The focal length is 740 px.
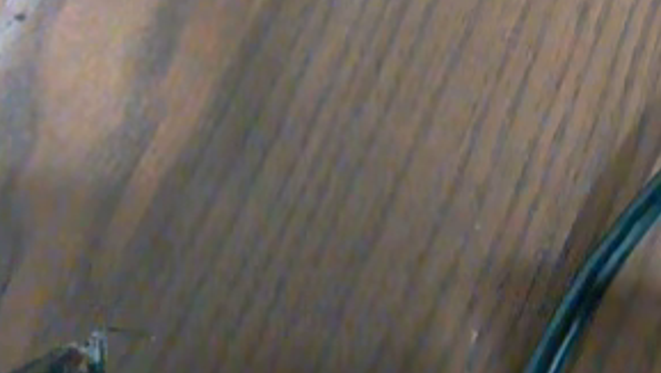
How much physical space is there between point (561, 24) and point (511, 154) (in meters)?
0.023

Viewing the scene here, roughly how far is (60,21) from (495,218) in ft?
0.287

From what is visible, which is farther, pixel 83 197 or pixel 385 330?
pixel 83 197

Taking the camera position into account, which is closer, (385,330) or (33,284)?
(385,330)

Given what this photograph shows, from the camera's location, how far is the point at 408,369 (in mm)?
109

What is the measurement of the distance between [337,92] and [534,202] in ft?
0.121

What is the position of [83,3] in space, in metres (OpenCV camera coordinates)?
(-0.044, -0.033, 0.142)

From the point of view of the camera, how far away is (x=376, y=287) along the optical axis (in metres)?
0.114

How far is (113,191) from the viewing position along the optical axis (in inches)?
5.17

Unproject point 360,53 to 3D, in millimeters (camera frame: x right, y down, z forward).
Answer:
(5, -22, 123)

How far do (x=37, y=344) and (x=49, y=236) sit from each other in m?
0.018

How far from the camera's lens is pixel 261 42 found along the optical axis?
0.129 metres

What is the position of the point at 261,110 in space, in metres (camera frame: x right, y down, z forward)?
(-0.011, -0.013, 0.126)

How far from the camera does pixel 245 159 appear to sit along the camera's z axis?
0.125m

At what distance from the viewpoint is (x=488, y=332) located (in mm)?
107

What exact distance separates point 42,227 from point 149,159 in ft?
0.071

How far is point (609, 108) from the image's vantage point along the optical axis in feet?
0.355

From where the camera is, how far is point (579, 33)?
0.368 ft

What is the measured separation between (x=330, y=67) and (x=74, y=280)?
54 millimetres

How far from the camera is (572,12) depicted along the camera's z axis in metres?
0.113
